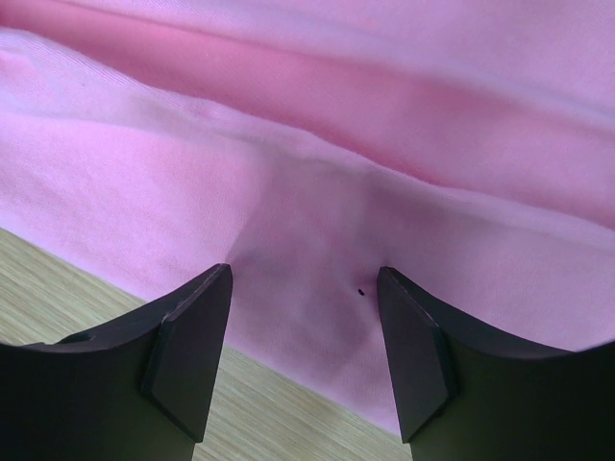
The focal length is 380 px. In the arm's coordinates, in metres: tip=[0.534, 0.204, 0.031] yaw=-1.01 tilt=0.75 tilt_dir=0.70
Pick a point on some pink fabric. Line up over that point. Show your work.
Pink fabric: pixel (304, 143)
Going straight down, the gripper lands at: (304, 271)
Offset right in the picture ≈ 0.000 m
Offset up in the picture ≈ 0.051 m
Picture right, in the arm's axes = (cos(yaw), sin(yaw)) = (cos(-1.01), sin(-1.01)) = (0.532, -0.847)
Picture up, in the arm's axes = (-sin(yaw), cos(yaw)) = (0.847, 0.532)
Move = offset right × picture right + offset up × picture up = 0.000 × (0.532, -0.847) + 0.051 × (0.847, 0.532) = (0.043, 0.027) m
Target = tip + move = (0.534, 0.204) + (0.043, 0.027) = (0.577, 0.231) m
Distance to move = √(0.043² + 0.027²) = 0.051 m
Lined up to begin with (within 0.02 m)? 0.051 ≥ 0.02, so no
